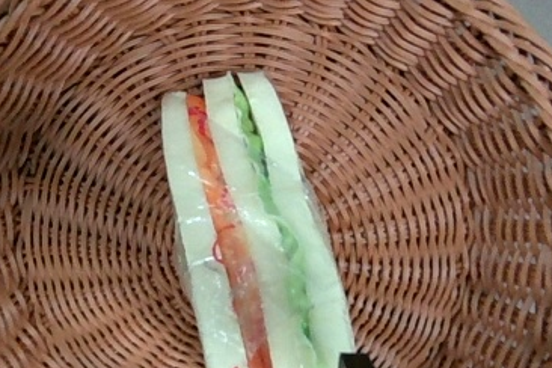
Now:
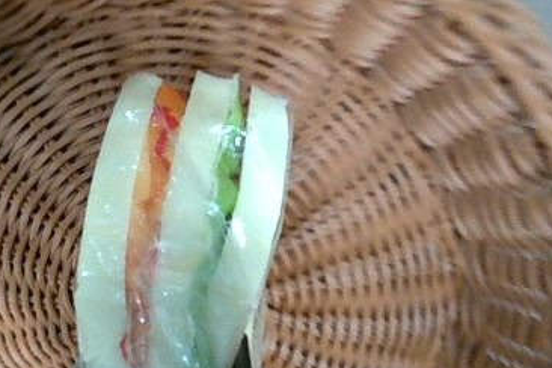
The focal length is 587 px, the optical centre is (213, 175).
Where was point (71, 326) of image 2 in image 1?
[169, 297]
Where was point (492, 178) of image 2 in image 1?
[458, 76]
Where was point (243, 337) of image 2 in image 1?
moved
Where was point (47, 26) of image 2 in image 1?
[91, 66]
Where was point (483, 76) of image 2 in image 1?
out of view
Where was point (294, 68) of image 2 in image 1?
[285, 42]
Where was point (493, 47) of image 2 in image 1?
out of view
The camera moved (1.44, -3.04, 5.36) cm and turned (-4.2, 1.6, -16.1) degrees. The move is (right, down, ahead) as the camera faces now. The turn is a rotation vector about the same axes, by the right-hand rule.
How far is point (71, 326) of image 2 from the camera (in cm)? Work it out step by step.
Same point in image 1: (169, 297)
Lens distortion: small
Without the rotation = (169, 297) rotated by (4.2, -1.6, 16.1) degrees = (127, 235)
Disparity in y = 235 - 326 = -91 px
Pixels from centre = 235 - 175 = 60 px
Depth = (focal length · move down - pixels from centre · move ahead) / disparity = (587 · (-3.04) - 60 · 5.36) / (-91) = (-1784.48 - 321.6) / (-91) = -2106.08 / (-91) = 23.1 cm
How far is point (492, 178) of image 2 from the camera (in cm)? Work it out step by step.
Same point in image 1: (458, 76)
Lens distortion: small
Without the rotation = (458, 76) rotated by (4.2, -1.6, 16.1) degrees = (465, 103)
Disparity in y = 103 - 178 = -75 px
Pixels from centre = 103 - 175 = -72 px
Depth = (focal length · move down - pixels from centre · move ahead) / disparity = (587 · (-3.04) - (-72) · 5.36) / (-75) = (-1784.48 - (-385.92)) / (-75) = -1398.56 / (-75) = 18.6 cm
